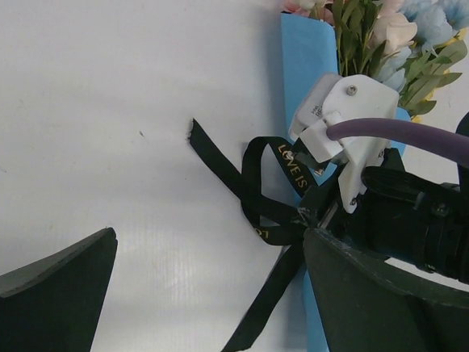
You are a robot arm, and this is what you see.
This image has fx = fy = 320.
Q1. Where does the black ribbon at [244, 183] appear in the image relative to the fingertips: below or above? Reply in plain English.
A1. The black ribbon at [244, 183] appears above the fingertips in the image.

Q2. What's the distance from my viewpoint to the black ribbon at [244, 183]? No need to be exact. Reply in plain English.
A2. The camera is separated from the black ribbon at [244, 183] by 355 millimetres.

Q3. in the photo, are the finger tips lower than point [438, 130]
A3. Yes.

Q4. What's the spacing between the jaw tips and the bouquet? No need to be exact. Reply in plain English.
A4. Distance from the claw tips to the bouquet is estimated at 357 millimetres.

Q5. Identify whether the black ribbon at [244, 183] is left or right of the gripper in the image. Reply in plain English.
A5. For alignment with the black ribbon at [244, 183], the direction of travel is right.

